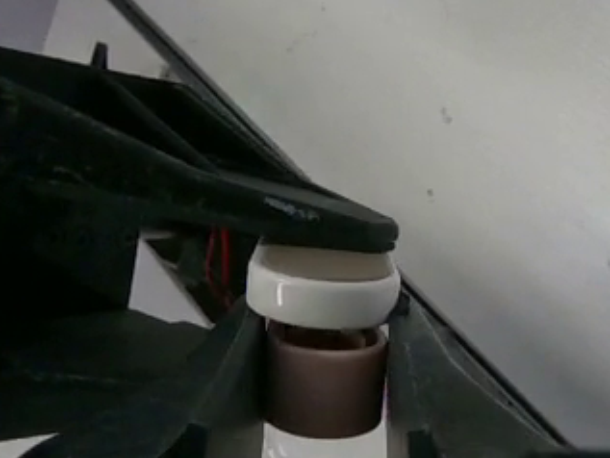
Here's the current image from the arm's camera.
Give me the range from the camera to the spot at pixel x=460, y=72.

about 37.6cm

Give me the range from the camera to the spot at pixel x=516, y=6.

about 35.2cm

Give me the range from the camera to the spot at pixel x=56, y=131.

about 14.2cm

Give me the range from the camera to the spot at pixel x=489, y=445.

about 7.6cm

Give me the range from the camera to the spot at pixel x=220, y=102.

about 52.8cm

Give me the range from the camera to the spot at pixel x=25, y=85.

about 16.8cm

